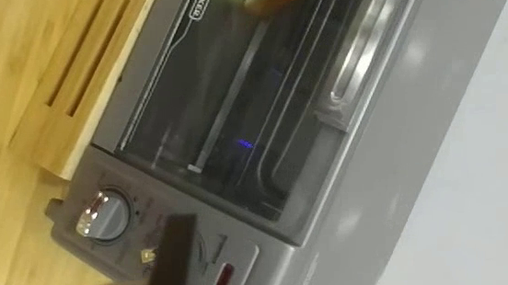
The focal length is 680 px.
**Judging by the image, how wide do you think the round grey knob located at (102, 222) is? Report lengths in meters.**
0.033 m

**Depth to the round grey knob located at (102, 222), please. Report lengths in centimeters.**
48.3 cm

